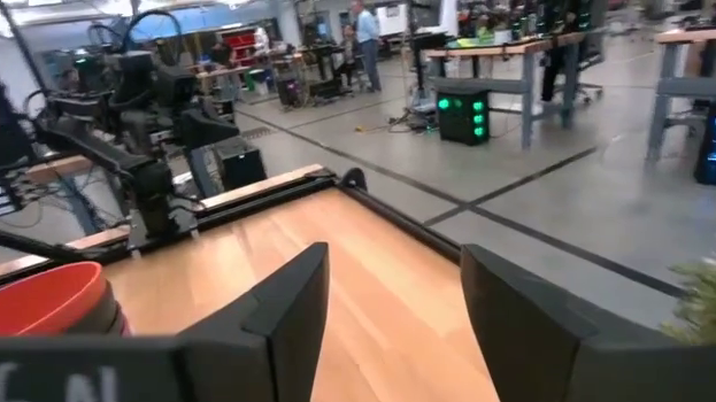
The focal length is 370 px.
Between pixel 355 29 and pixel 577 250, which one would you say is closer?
pixel 577 250

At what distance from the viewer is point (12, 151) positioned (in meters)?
1.765

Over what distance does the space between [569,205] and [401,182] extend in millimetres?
1293

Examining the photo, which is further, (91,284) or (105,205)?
(105,205)

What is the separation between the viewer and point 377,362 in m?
0.384

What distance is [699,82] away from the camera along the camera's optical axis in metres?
2.461

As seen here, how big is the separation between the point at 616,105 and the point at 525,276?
4935mm

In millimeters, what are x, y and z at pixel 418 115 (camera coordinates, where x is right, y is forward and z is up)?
(780, 4759, 1099)

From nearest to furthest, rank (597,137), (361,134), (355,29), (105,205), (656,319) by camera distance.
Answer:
1. (656,319)
2. (105,205)
3. (597,137)
4. (361,134)
5. (355,29)

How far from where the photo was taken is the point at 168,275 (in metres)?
0.620

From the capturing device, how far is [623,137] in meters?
3.228

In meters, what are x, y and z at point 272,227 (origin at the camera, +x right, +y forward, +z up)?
(-0.165, 0.719, -0.052)

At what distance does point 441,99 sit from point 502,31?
86.6 centimetres

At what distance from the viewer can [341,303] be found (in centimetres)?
48.0

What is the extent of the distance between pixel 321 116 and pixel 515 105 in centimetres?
269.7

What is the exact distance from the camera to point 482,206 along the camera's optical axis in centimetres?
255.1

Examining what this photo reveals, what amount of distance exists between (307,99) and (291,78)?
0.410 m

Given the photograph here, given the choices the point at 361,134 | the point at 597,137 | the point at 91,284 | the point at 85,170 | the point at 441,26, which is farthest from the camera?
the point at 361,134

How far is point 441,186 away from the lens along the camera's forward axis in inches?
116.85

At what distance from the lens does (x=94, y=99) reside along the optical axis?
2.055ft

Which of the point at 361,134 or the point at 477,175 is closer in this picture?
the point at 477,175

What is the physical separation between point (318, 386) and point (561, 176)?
2894 millimetres

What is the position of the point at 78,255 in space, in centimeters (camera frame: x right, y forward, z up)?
(-51.1, 67.2, -10.0)
